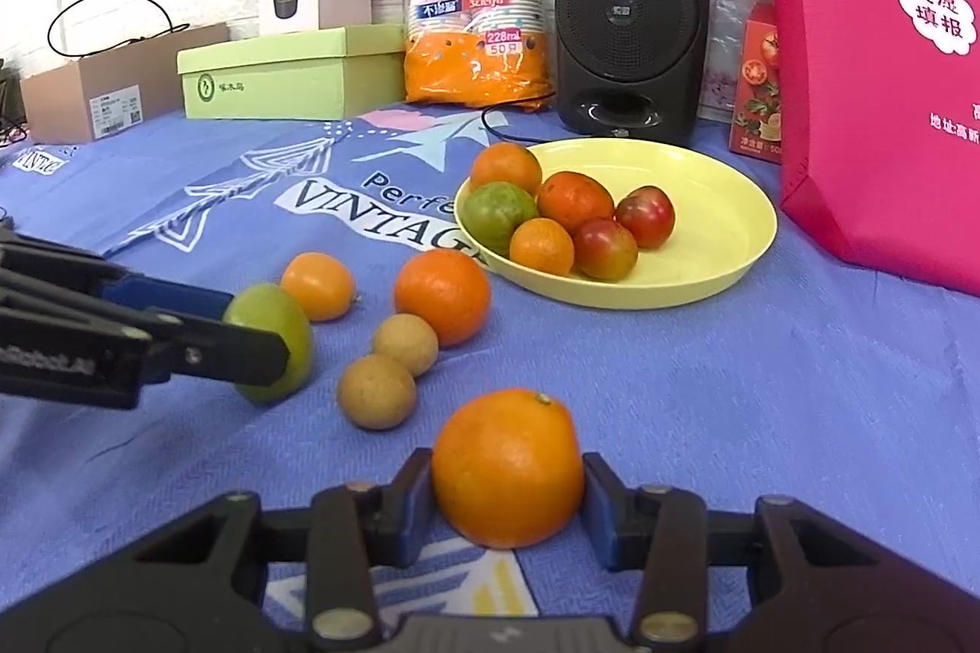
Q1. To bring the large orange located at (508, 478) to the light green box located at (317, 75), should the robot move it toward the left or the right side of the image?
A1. Left

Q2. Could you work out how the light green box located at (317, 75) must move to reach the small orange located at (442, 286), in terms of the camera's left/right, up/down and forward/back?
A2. Right 156 millimeters, down 230 millimeters and back 264 millimeters

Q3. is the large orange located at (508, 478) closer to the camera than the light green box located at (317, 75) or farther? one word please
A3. Closer

